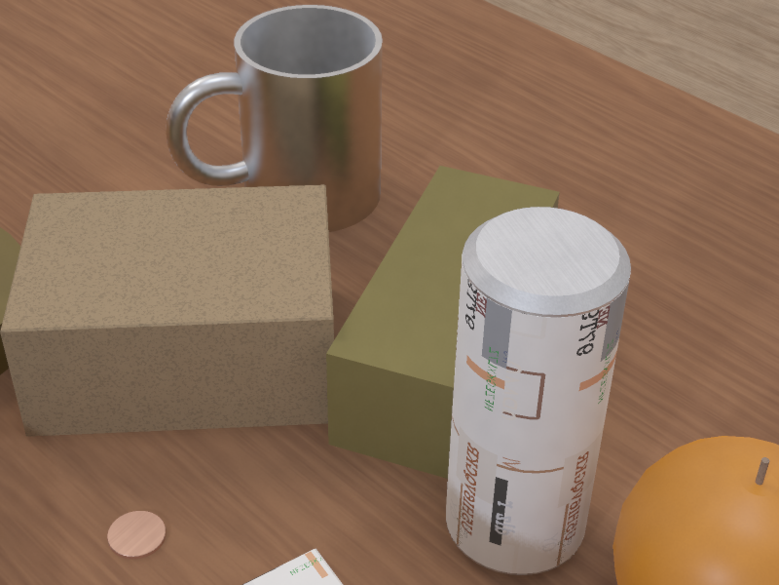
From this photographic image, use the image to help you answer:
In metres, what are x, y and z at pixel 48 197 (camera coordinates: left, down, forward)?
(0.146, -0.041, 0.543)

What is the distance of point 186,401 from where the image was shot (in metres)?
0.509

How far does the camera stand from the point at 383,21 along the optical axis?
78.6 cm

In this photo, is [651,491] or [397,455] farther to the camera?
[397,455]

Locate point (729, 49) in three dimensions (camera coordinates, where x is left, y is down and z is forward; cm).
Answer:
(-71.9, -51.4, 267.9)

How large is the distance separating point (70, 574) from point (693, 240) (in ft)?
1.099

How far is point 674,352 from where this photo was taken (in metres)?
0.560

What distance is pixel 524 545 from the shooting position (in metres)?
0.450

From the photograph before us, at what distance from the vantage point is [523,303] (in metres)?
0.382

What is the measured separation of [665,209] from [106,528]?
0.323m

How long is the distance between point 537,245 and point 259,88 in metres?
0.221

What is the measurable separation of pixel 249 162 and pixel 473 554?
239mm

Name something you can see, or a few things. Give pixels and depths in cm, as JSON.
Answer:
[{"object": "box", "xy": [171, 310], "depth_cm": 48.8}, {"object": "can", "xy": [532, 385], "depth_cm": 40.0}]

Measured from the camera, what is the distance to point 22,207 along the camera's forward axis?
0.635m

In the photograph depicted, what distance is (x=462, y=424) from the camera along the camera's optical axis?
432 millimetres

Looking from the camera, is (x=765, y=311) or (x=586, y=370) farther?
(x=765, y=311)

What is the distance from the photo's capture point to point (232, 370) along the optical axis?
50.0cm

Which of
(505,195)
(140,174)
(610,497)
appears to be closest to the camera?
(610,497)
